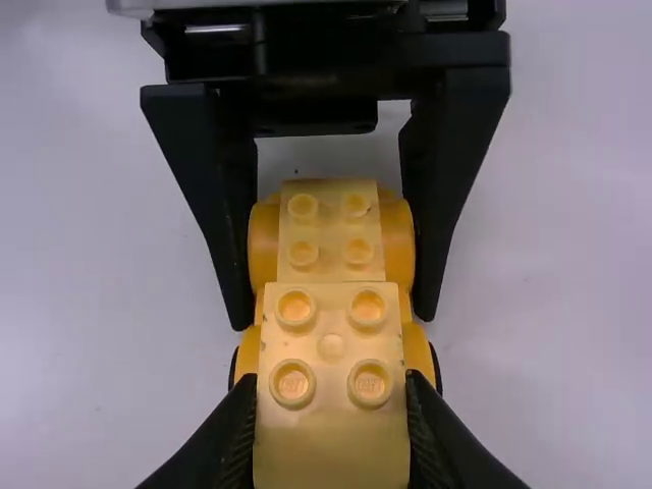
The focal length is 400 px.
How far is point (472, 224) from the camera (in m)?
0.17
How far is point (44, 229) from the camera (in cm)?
17.4
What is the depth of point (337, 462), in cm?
7.9
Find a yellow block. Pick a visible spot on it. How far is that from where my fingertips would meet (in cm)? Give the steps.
Where the fingertips would meet: pixel (330, 395), depth ~ 9.5 cm
Yellow block: pixel (331, 418), depth ~ 8.1 cm
Ahead = object depth - fingertip depth = 8.1 - 9.5 = -1.4 cm
Right of the fingertips ~ 0.0 cm
Down from the fingertips ~ -0.1 cm
Total distance = sqrt(ahead**2 + right**2 + down**2) = sqrt((-1.4)**2 + 0.0**2 + (-0.1)**2) = 1.4 cm
